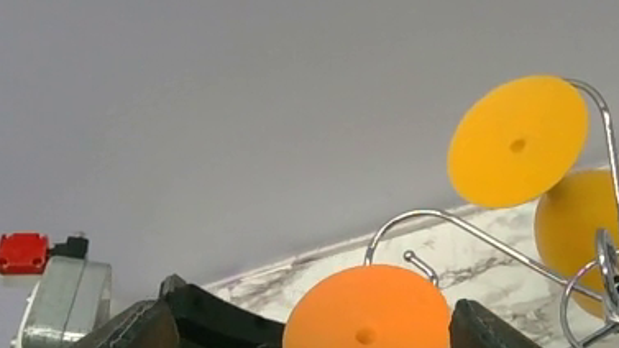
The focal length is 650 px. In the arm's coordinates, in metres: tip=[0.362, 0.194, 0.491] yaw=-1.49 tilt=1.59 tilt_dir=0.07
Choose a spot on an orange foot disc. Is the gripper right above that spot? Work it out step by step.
Orange foot disc: pixel (366, 337)
Spot straight below the gripper: below the image
Error right in the image ≈ -0.042 m
Error up in the image ≈ 0.070 m
Image right, in the arm's axes = (cos(yaw), sin(yaw)) = (cos(-1.49), sin(-1.49)) = (0.081, -0.997)
Image up, in the arm's axes = (-sin(yaw), cos(yaw)) = (0.997, 0.081)
Move = error right × image right + error up × image up = -0.042 × (0.081, -0.997) + 0.070 × (0.997, 0.081) = (0.066, 0.048) m
Target = tip + move = (0.362, 0.194) + (0.066, 0.048) = (0.428, 0.242) m
Length of the move = √(0.066² + 0.048²) = 0.082 m
Lined up (within 0.02 m)? 0.082 ≥ 0.02, so no
